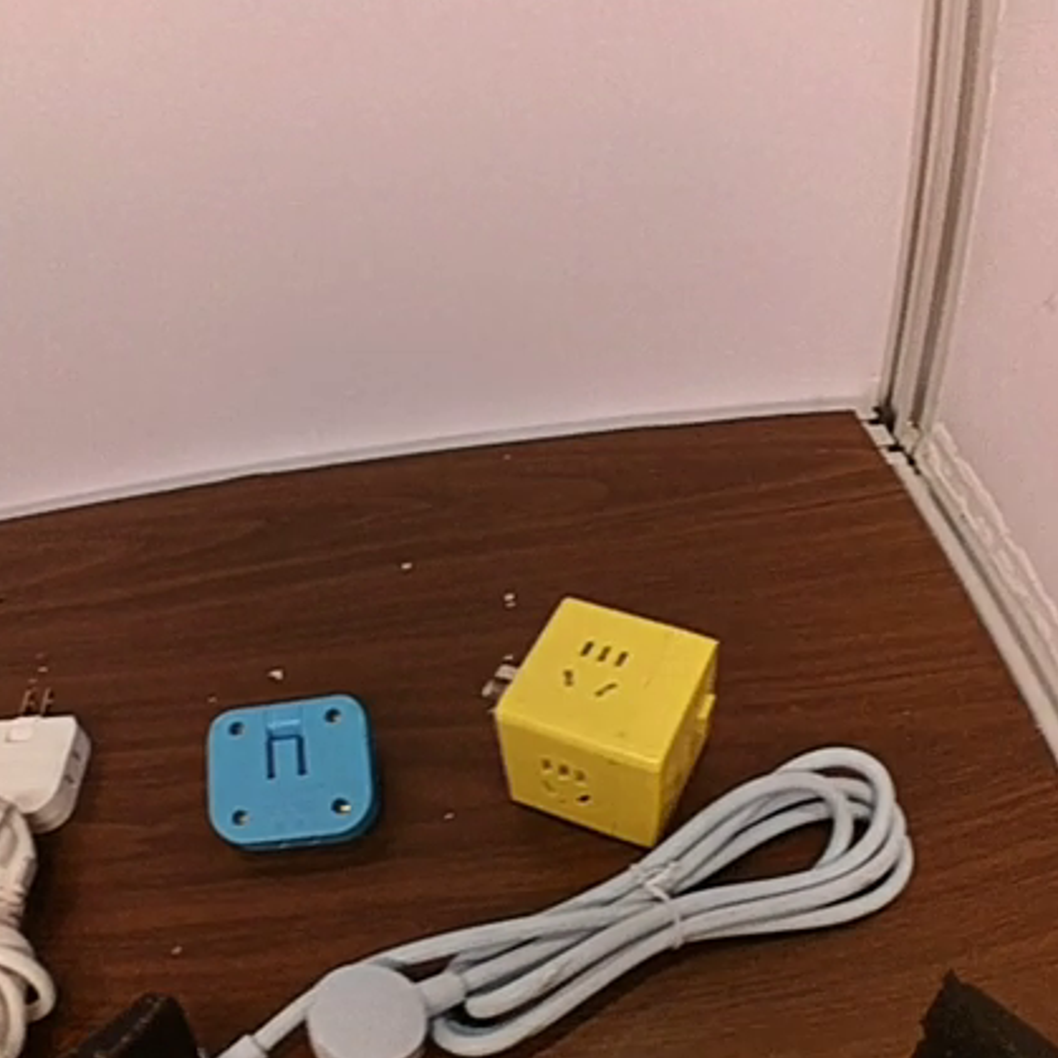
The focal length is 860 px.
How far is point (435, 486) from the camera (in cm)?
46.8
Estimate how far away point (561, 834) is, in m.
0.309
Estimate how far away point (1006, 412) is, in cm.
42.3
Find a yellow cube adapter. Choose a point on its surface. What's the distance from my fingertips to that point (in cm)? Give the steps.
Where the fingertips would meet: at (559, 1056), depth ≈ 9.2 cm
Yellow cube adapter: at (602, 715), depth ≈ 27.4 cm
Forward = object depth − fingertip depth = 27.4 − 9.2 = 18.2 cm
Right of the fingertips ≈ 1.7 cm
Down from the fingertips ≈ -1.7 cm
Total distance = √(forward² + right² + down²) = √(18.2² + 1.7² + (-1.7)²) = 18.4 cm
